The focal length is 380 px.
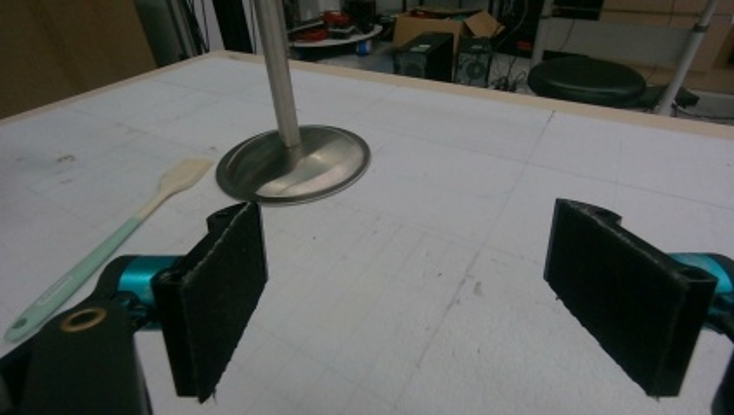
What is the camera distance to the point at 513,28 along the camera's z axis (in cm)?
239.8

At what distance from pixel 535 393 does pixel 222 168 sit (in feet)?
1.017

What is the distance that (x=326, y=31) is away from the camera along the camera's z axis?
3.217 m

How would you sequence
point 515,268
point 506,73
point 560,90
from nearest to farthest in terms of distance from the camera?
point 515,268
point 560,90
point 506,73

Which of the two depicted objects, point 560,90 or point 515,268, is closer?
point 515,268

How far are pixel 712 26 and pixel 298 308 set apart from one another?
2.425m

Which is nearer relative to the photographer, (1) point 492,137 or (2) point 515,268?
(2) point 515,268

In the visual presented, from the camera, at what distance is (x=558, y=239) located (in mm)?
96

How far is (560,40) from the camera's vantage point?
1.848 m

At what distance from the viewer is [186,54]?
2227 mm

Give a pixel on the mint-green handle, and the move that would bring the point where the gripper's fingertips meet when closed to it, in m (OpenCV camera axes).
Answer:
[66, 280], offset (-0.212, 0.044, 0.141)

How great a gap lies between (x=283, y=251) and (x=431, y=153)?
0.177m

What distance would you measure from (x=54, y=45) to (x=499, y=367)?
2.172 metres

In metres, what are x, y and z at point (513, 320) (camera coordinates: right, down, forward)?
(0.082, 0.064, 0.210)

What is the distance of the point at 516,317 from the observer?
0.211 m

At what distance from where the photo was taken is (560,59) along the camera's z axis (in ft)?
3.955

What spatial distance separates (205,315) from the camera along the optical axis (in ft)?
0.229

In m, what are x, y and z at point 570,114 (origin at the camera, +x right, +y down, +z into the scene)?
(0.227, -0.102, 0.416)
